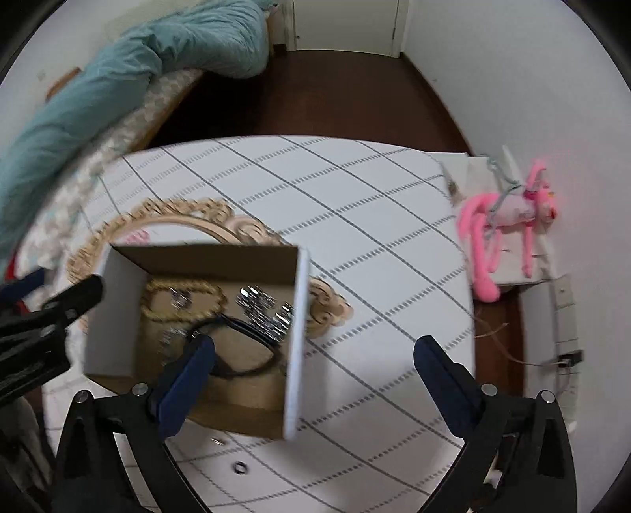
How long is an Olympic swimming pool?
50 metres
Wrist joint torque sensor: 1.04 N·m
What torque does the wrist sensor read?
The wrist joint torque sensor reads 1.04 N·m.
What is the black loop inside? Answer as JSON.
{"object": "black loop", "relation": "in", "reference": "open cardboard box"}
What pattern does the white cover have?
It has a diamond grid of dark crossing lines, some solid and some broken.
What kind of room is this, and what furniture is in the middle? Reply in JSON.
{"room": "bedroom", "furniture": "table"}
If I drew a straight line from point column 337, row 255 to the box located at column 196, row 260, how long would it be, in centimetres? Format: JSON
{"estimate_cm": 12.6}
